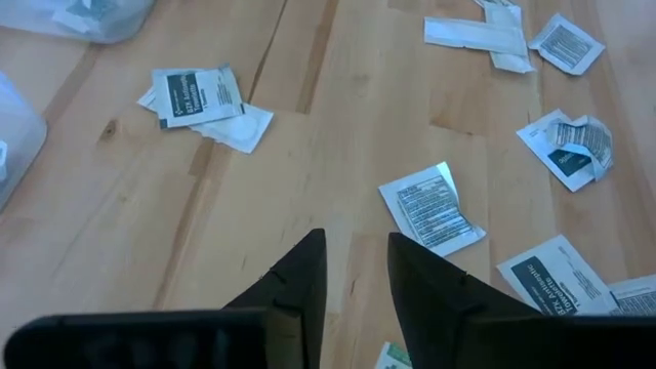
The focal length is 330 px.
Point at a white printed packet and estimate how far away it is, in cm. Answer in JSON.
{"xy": [564, 44], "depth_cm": 29.1}
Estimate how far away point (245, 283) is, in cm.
18.7
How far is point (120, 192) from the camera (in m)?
0.203
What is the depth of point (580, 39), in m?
0.296
